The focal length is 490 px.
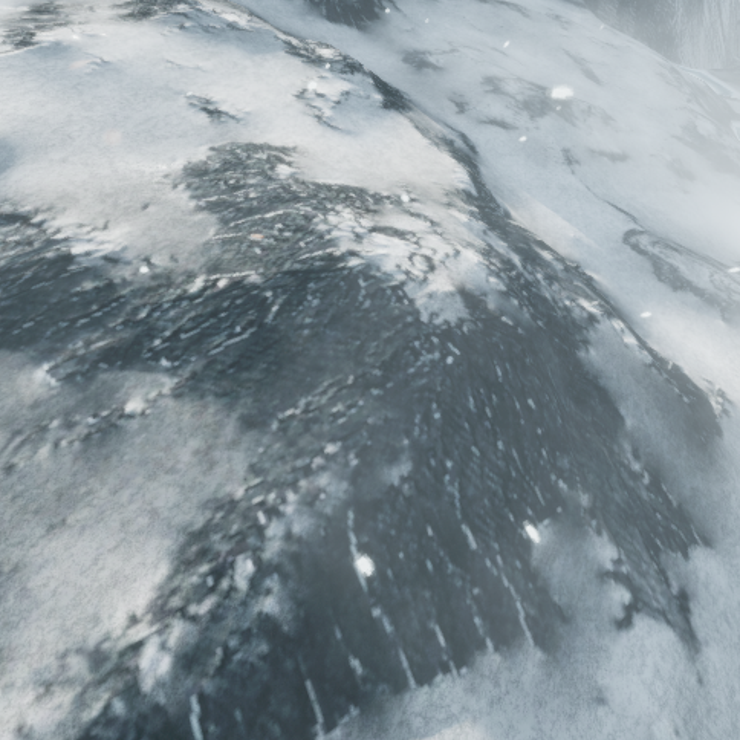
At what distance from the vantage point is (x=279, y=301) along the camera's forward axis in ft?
7.81

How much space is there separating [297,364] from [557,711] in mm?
1758

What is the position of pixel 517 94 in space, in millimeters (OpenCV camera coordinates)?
(2100, -3962, 6774)

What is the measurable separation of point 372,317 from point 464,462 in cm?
80

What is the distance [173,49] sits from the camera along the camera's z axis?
4300mm

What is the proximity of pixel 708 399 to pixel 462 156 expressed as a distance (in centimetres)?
308

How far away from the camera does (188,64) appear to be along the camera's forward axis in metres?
4.19

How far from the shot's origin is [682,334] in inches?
173

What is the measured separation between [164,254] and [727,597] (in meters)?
3.42

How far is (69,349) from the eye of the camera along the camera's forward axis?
2234mm

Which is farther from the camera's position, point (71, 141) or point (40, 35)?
point (40, 35)

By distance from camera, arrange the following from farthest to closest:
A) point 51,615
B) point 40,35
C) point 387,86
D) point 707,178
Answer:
point 707,178, point 387,86, point 40,35, point 51,615

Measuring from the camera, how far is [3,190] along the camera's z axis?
277 centimetres

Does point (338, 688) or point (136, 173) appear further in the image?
point (136, 173)

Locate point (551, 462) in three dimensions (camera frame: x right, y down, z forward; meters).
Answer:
(0.89, 0.45, 2.48)

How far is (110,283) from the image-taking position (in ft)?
7.97

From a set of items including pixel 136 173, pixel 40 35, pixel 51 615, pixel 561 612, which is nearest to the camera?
pixel 51 615

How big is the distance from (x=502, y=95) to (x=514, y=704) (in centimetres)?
699

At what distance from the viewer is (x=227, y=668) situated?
1714 mm

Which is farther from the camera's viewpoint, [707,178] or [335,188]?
[707,178]

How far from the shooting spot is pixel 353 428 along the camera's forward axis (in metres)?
2.16

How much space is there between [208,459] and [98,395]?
23.8 inches

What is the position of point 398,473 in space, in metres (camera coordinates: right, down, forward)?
(0.12, 0.43, 2.11)
